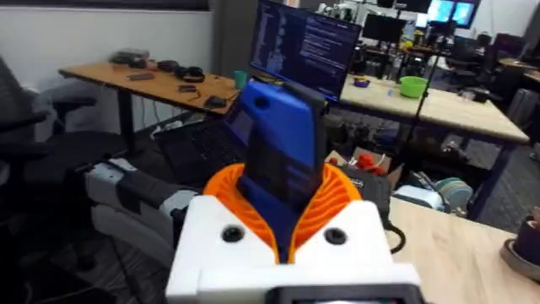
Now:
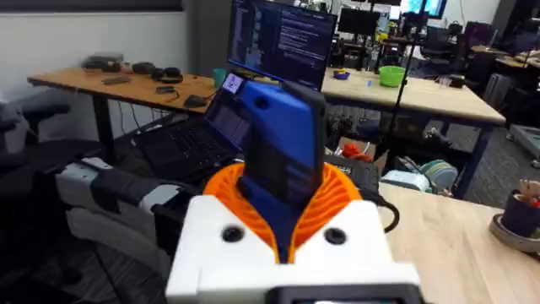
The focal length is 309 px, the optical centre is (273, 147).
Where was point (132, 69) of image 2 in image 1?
[157, 66]
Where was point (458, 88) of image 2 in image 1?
[481, 102]
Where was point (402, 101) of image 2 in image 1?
[422, 114]
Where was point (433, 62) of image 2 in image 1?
[458, 73]
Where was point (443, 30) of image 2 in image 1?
[471, 41]
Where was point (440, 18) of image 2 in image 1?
[468, 27]
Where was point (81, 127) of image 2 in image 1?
[105, 120]
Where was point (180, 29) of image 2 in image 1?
[205, 28]
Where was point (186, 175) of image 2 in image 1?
[202, 177]
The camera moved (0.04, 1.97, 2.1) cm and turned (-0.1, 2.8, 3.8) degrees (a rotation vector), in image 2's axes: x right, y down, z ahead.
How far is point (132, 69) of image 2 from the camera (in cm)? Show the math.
Same point in image 1: (157, 66)
Lens distortion: small
With the camera's turn undone = (157, 66) rotated by (0.1, -2.8, -3.8) degrees = (134, 72)
Disparity in y = 72 - 69 = 3 px, too small to triangulate
Estimated depth: about 215.6 cm
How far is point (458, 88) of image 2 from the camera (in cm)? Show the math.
Same point in image 1: (481, 102)
Lens distortion: small
With the camera's turn undone = (481, 102) rotated by (0.1, -2.8, -3.8) degrees = (457, 90)
Disparity in y = 90 - 88 = 2 px, too small to triangulate
Estimated depth: about 253.5 cm
